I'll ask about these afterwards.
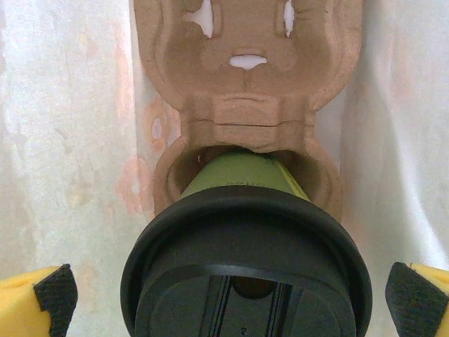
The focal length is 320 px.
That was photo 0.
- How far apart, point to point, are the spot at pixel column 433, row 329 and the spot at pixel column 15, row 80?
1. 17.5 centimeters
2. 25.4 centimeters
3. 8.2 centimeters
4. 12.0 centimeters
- 2
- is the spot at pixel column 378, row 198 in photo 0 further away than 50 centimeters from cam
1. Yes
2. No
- 2
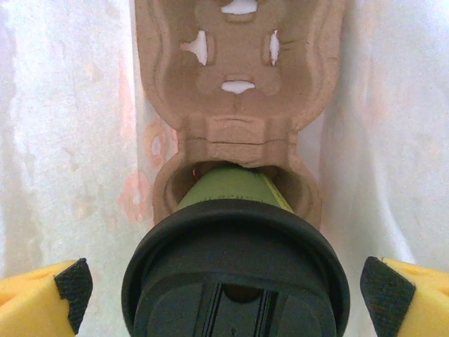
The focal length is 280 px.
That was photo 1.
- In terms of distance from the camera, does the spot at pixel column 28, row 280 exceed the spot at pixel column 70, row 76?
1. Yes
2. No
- 2
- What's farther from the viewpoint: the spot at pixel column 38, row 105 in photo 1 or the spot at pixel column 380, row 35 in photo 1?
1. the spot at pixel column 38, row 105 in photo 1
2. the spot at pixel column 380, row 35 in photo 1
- 1
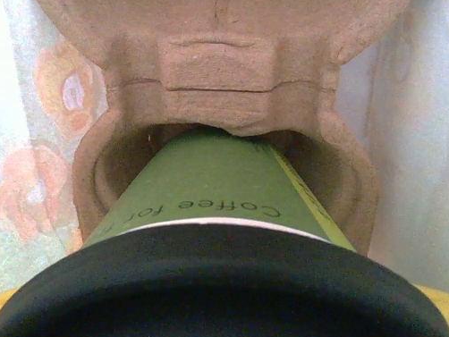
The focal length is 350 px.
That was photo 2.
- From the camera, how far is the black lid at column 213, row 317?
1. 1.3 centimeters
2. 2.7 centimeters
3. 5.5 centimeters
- 3
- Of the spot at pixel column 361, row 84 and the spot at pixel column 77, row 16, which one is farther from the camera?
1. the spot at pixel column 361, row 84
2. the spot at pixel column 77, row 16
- 1
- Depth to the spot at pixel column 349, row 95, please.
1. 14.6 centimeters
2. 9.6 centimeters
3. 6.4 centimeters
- 1
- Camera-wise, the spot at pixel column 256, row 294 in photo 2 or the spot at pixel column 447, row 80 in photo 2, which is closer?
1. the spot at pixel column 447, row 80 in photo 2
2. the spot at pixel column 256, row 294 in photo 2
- 2
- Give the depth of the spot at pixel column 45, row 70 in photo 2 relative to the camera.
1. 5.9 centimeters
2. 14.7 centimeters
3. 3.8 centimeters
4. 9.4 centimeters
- 2
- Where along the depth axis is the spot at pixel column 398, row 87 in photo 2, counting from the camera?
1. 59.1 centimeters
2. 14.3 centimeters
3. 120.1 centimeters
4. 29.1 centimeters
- 2
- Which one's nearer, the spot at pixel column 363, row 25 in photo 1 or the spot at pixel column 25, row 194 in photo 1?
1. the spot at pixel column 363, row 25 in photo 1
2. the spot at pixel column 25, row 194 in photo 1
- 1
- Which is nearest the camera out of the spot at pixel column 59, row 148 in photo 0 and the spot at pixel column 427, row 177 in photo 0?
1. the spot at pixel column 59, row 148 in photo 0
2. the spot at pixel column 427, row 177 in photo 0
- 2
